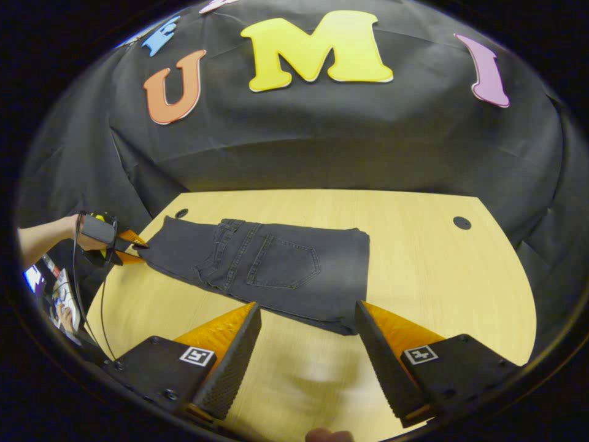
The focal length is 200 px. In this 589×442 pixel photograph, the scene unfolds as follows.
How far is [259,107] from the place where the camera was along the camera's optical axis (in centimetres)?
44.5

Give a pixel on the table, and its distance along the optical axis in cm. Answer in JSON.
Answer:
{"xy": [435, 276], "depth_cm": 28.7}

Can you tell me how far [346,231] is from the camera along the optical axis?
1.260 feet

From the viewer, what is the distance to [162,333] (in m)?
0.27

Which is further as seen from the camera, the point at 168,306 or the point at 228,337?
the point at 168,306

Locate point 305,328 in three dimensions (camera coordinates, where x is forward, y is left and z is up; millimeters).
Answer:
(267, -14, -186)

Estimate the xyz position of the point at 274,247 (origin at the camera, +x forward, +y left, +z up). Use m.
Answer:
(0.361, 0.037, -0.054)

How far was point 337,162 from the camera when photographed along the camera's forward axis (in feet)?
1.68

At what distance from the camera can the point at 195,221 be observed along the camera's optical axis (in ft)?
1.86

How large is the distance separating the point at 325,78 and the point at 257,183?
1.387ft

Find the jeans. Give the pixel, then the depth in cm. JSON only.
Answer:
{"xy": [263, 264], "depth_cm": 33.8}

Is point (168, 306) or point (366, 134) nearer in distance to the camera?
point (168, 306)

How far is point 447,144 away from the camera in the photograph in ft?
1.21

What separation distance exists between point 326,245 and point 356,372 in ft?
0.83

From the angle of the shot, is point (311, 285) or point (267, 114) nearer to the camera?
point (311, 285)

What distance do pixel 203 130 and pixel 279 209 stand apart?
0.39m

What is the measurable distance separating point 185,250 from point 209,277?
16.9cm

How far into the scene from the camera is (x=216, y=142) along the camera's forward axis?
1.815ft

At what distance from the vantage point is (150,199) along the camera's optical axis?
2.450 ft
